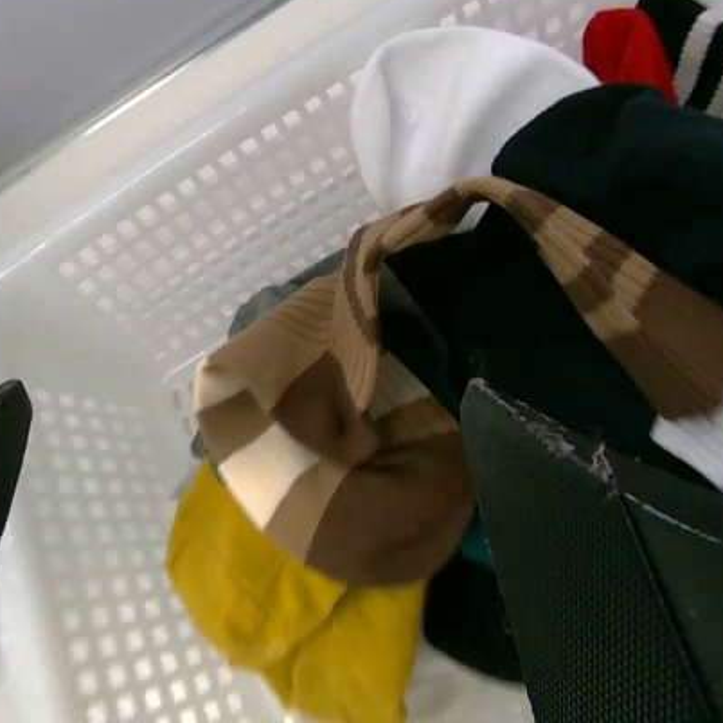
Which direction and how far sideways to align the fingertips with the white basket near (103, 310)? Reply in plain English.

Roughly 2.7 inches to the left for the white basket near (103, 310).

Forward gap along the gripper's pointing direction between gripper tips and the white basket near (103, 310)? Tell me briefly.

4.9 inches or so.

